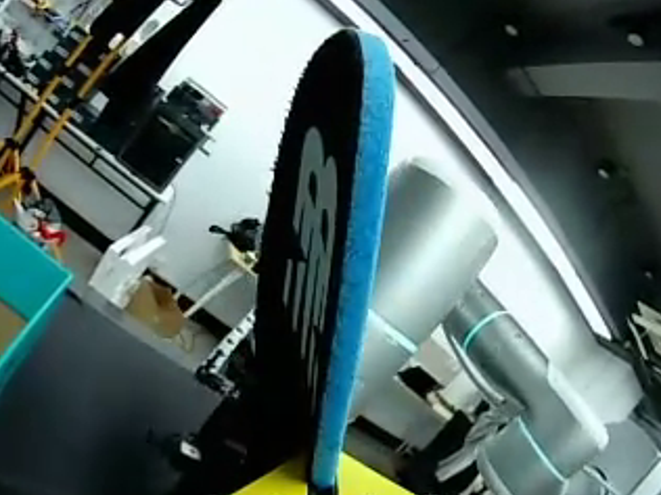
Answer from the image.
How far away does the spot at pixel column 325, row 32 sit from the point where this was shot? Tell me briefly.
Approximately 3.03 m.
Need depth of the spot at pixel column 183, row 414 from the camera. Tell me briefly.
The depth is 0.85 m.
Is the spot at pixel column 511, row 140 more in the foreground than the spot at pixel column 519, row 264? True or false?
true
